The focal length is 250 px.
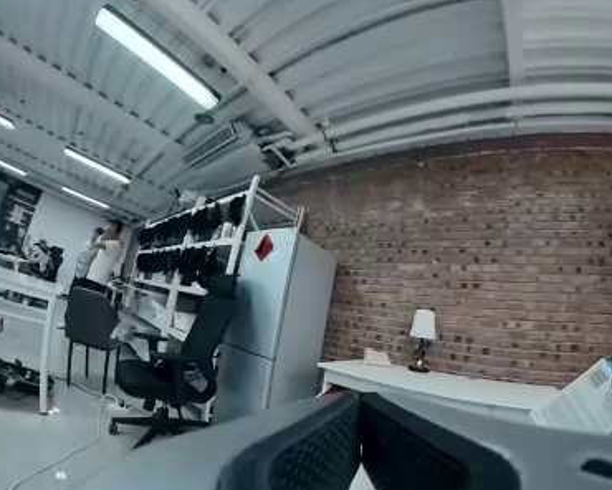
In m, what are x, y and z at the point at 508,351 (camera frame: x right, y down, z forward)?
(1.152, 0.606, 1.057)

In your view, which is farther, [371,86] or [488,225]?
[371,86]

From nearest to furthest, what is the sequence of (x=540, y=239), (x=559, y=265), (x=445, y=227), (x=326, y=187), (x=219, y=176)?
1. (x=559, y=265)
2. (x=540, y=239)
3. (x=445, y=227)
4. (x=326, y=187)
5. (x=219, y=176)

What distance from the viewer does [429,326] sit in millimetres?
1295

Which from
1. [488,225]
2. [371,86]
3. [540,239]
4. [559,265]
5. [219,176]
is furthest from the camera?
[219,176]

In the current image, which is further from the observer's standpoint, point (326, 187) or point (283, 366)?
point (326, 187)

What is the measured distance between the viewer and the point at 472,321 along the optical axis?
1.258 m

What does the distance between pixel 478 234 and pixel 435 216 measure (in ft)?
1.137

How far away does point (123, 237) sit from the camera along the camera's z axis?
556.3 centimetres

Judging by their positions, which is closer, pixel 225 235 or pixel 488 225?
pixel 488 225

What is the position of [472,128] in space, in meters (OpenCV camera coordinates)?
(1.193, -0.913, 1.532)

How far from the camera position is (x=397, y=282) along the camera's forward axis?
1675mm

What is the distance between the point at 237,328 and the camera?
1649mm

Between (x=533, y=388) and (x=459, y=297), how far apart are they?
2.310ft

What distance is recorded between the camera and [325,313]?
6.031ft

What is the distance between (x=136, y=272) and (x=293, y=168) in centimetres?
280.5

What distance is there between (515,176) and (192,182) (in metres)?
4.068

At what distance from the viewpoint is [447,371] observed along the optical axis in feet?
4.077

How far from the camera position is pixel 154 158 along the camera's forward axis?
12.396 ft

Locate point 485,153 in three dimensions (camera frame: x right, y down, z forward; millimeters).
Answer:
(1338, -750, 1569)

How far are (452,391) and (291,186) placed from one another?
2519 millimetres

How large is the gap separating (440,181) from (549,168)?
0.820 m

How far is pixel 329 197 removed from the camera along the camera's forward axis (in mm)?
2406
